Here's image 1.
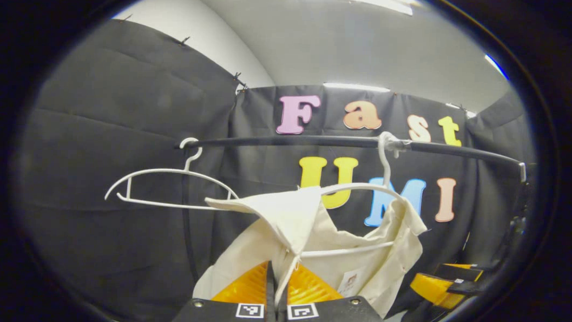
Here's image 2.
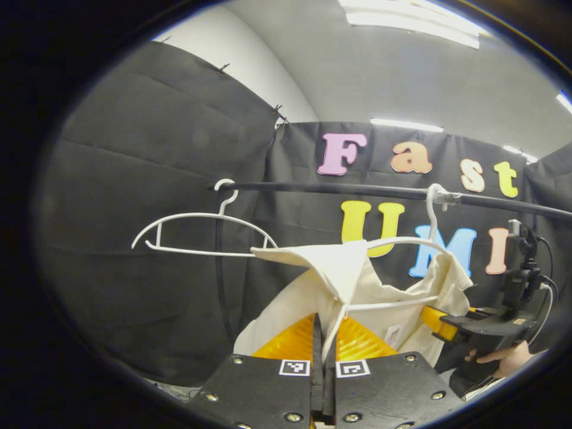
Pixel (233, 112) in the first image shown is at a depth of 140.4 cm.
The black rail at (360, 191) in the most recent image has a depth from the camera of 28.9 cm.
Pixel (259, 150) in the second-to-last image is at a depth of 118.8 cm.
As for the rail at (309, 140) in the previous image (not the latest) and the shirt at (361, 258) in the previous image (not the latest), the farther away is the rail.
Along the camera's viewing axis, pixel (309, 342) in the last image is 8.7 cm out.
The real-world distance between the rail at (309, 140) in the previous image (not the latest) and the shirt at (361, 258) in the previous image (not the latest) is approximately 23.0 cm.
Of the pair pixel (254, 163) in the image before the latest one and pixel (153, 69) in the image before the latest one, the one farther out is pixel (254, 163) in the image before the latest one.
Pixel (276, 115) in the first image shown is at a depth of 127.2 cm.
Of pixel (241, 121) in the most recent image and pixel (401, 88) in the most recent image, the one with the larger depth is pixel (401, 88) in the most recent image.
